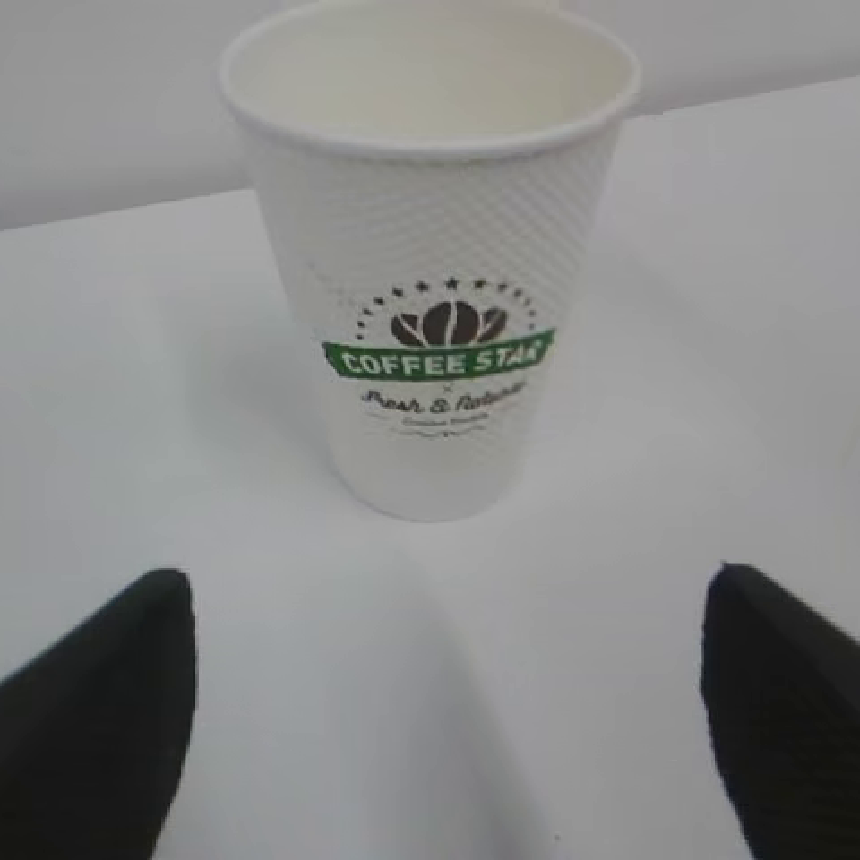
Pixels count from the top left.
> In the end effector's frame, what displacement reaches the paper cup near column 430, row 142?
0.3 centimeters to the left; 5.9 centimeters up; 7.1 centimeters forward
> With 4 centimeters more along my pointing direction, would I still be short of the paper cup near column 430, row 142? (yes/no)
yes
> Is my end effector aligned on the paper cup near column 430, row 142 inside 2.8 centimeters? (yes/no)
no
